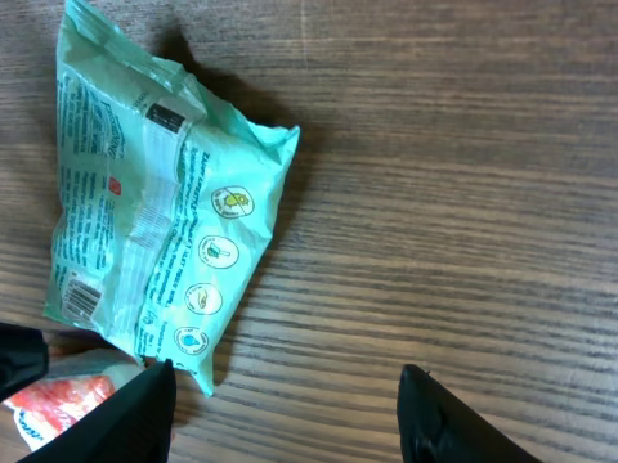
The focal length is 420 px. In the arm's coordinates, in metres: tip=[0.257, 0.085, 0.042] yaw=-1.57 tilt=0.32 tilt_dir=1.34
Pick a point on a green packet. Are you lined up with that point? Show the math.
Green packet: at (174, 167)
Going straight down, the gripper lands at: (335, 277)
Error right in the picture ≈ -0.042 m
Error up in the picture ≈ 0.041 m
Picture right, in the arm's axes = (cos(yaw), sin(yaw)) = (cos(-1.57), sin(-1.57)) = (0.001, -1.000)
Picture up, in the arm's axes = (-sin(yaw), cos(yaw)) = (1.000, 0.001)
Move = error right * picture right + error up * picture up = -0.042 * (0.001, -1.000) + 0.041 * (1.000, 0.001) = (0.041, 0.042) m
Goal = tip + move = (0.257, 0.085) + (0.041, 0.042) = (0.298, 0.127) m
Length of the move = sqrt(0.041^2 + 0.042^2) = 0.059 m
Lined up (within 0.02 m)? 0.059 >= 0.02, so no
